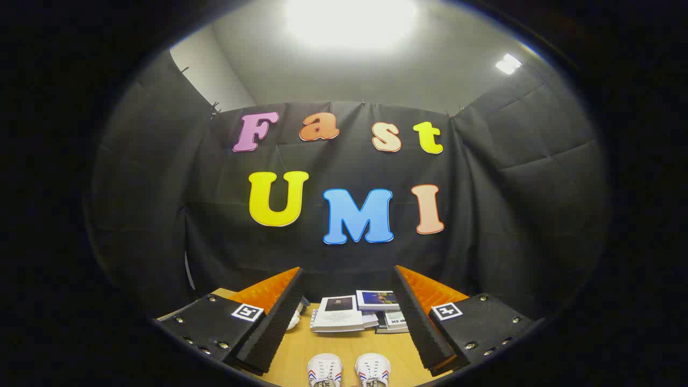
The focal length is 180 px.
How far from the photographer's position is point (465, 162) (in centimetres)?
88.5

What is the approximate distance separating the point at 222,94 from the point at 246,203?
1.868 metres

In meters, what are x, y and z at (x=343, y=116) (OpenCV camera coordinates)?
(-0.035, -0.612, 1.004)

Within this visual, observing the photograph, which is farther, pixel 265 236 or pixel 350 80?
pixel 350 80

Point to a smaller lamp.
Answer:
(508, 64)

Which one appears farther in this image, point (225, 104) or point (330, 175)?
point (225, 104)

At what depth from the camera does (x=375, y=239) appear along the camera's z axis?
0.854 meters

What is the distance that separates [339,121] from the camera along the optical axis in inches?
39.07

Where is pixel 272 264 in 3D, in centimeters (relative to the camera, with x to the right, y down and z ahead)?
(-38.6, 37.2, 78.5)

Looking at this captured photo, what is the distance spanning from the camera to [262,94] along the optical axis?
79.09 inches

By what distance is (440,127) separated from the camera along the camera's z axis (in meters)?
1.008

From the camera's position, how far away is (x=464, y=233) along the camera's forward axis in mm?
797

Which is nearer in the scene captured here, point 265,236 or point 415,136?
point 265,236

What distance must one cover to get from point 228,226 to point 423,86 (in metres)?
2.754

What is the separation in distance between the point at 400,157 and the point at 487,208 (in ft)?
1.941

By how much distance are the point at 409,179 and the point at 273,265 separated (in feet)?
2.924

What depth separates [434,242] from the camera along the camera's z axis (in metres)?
0.861

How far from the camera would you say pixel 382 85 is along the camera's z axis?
6.140 feet
